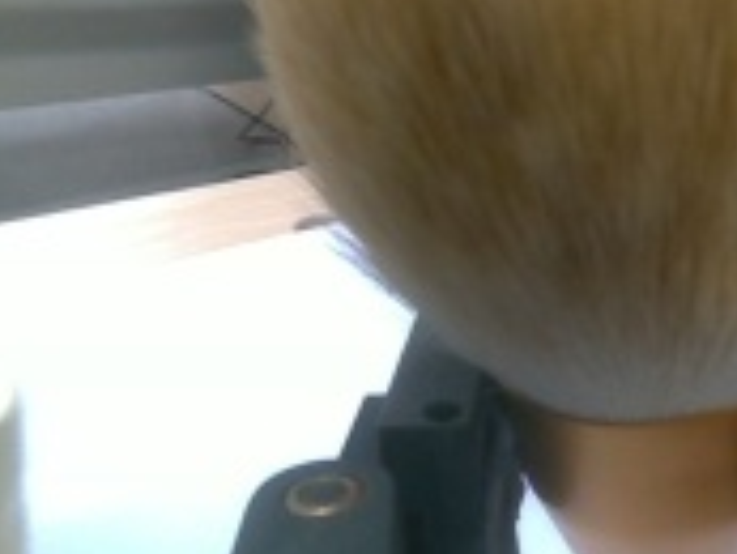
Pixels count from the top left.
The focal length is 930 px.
The distance between the lens and the brush near (653, 121) is 5.2 cm.
The distance between the lens and the point at (670, 168) is 5.4 cm.
The distance between the lens and the point at (138, 193) is 201.5 cm.
The distance between the lens and the point at (428, 210) is 6.2 cm.
